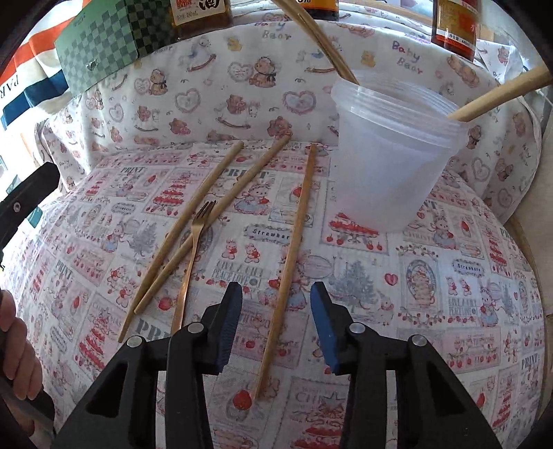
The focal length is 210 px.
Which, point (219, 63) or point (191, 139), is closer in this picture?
point (219, 63)

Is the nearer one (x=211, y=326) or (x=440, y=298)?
(x=211, y=326)

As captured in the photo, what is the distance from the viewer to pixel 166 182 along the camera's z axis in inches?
8.24

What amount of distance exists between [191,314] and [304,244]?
3.65 inches

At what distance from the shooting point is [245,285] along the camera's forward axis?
13.6 centimetres

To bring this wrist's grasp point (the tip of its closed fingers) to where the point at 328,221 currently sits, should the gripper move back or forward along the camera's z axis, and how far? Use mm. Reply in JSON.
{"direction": "forward", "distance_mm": 34}

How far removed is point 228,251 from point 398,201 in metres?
0.12

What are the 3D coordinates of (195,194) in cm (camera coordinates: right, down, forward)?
(-7.7, -3.6, 18.7)

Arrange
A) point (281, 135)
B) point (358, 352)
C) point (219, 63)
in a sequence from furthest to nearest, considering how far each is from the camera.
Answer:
point (281, 135) > point (219, 63) > point (358, 352)

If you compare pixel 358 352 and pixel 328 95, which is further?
pixel 328 95

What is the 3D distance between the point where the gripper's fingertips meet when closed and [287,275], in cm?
1.3

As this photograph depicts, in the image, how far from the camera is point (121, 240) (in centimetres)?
16.5

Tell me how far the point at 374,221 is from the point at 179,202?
17.4 centimetres

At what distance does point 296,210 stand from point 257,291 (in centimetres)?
7.4

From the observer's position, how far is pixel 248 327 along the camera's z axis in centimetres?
11.9

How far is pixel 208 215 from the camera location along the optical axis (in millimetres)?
170

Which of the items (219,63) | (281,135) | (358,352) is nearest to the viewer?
(358,352)

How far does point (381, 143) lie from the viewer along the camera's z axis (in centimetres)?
9.5

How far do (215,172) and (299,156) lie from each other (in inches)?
3.57

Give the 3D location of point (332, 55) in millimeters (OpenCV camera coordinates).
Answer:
(32, -104, 88)

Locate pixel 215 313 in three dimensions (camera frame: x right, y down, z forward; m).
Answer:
(-0.027, 0.036, 0.087)

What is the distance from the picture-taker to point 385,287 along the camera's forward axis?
0.417 ft

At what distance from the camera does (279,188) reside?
0.19 m

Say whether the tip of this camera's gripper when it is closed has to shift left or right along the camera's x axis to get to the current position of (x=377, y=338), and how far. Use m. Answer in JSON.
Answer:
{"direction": "right", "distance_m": 0.038}

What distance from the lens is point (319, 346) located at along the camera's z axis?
0.11m

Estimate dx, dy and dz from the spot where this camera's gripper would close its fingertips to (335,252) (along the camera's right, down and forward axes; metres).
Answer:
(0.041, -0.022, 0.017)

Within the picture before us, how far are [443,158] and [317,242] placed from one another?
0.344 ft
